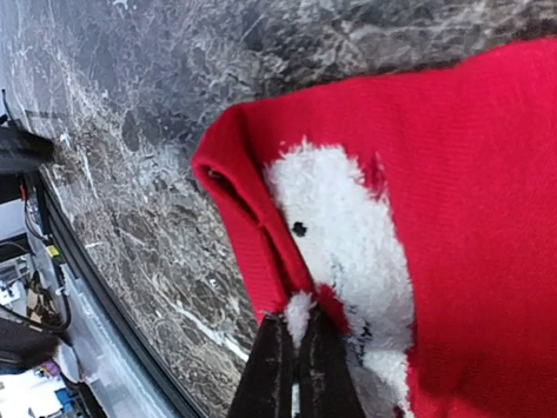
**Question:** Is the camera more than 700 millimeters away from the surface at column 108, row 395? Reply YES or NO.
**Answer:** NO

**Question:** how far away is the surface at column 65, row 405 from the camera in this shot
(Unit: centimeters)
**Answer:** 266.2 centimeters

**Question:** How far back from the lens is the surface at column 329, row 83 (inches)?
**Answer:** 2.9 inches

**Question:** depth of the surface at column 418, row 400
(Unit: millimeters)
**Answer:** 69 millimeters

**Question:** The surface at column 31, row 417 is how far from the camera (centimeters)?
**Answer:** 252.3 centimeters

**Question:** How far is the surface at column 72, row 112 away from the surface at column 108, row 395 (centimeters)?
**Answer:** 39.4 centimeters

